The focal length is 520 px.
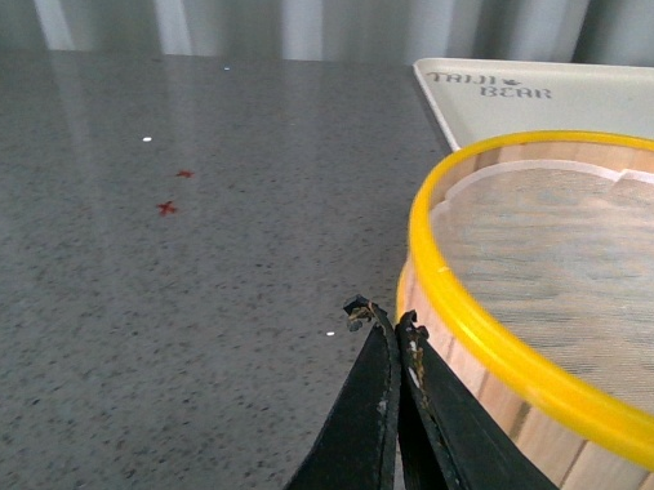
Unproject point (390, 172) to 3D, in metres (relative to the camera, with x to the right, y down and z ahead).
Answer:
(0.049, -0.057, 0.399)

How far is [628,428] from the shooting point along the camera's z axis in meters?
0.144

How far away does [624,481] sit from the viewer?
153 mm

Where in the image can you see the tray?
[597, 96]

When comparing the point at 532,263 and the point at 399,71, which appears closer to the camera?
the point at 532,263

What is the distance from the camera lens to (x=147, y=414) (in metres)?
0.217

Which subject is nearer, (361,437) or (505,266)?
(361,437)

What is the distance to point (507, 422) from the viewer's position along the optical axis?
0.177 metres

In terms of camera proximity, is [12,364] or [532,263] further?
[532,263]

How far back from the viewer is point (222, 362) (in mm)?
241

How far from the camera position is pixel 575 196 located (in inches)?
12.31

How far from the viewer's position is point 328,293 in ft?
0.927

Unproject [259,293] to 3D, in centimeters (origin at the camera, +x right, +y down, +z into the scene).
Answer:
(-3.6, 2.6, 28.1)

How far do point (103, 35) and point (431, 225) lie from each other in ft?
1.850

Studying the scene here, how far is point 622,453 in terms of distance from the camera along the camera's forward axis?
14.7cm

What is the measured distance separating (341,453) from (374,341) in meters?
0.027

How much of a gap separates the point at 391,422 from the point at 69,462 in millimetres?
175

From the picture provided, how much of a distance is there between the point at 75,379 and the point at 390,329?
0.618 feet
